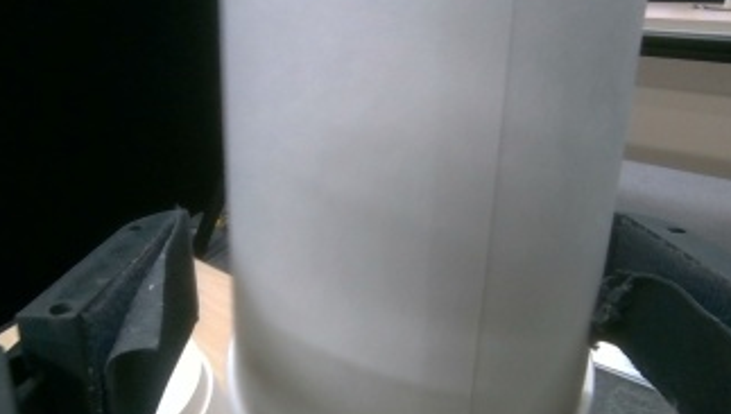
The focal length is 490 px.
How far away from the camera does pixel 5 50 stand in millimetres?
863

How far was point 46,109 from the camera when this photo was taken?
0.925 meters

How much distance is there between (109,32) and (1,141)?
30.9 centimetres

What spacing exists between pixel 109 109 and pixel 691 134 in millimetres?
1478

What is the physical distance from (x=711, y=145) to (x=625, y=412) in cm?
74.5

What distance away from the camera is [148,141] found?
110.1cm

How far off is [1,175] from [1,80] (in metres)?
0.172

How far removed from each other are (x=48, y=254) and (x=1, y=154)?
213 mm

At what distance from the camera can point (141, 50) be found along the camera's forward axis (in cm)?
106.0

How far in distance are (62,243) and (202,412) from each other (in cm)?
97.6

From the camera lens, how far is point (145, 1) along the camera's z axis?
3.462ft

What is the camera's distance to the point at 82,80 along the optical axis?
972mm

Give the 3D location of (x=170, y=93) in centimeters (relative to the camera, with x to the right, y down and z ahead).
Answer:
(-45.4, -26.4, 112.8)

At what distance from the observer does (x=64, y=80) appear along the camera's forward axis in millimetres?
946

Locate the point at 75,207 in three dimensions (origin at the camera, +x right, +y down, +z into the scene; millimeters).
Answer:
(-599, 0, 994)

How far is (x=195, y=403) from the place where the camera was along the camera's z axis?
177 millimetres

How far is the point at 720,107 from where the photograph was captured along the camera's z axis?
51.09 inches

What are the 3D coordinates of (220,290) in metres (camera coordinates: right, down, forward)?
(-0.174, 0.100, 0.587)
